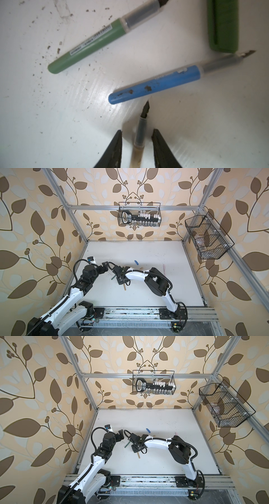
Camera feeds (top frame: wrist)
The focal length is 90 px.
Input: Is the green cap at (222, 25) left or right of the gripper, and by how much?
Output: Right 2.4 inches.
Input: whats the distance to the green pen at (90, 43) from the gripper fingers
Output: Roughly 3.5 inches.
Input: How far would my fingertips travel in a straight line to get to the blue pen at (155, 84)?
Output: Roughly 2.1 inches.
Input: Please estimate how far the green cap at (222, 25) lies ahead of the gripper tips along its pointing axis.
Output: Roughly 0.6 inches.
